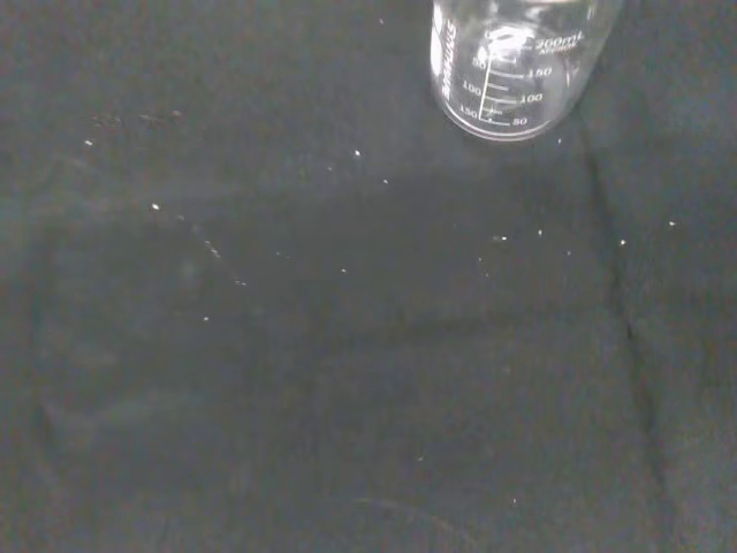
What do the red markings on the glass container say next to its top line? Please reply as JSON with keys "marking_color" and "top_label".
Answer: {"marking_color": "white, not red", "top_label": "200mL"}
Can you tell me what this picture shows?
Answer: A clear glass beaker with white markings stands near the top edge of a dark, creased surface dotted with small pale specks.
How far from the surface at (593, 194) is the cloth @ (323, 346) (cm)? Answer in JSON.
Answer: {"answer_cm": 12.7}
Not the pixel distance, the real one: how far is the surface at (316, 286) from the surface at (221, 506) (cm)? Answer in JSON.
Answer: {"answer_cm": 9.2}
Would the surface at (225, 271) be more than 71cm from the camera in this shot? Answer in JSON.
Answer: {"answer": false}
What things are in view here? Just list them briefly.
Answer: A glass beaker, a dark cloth-like surface and scattered pale specks.
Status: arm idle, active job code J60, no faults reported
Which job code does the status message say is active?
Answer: Job code J60
The cloth @ (323, 346) — depth (cm)? Answer in JSON.
Answer: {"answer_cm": 28.1}
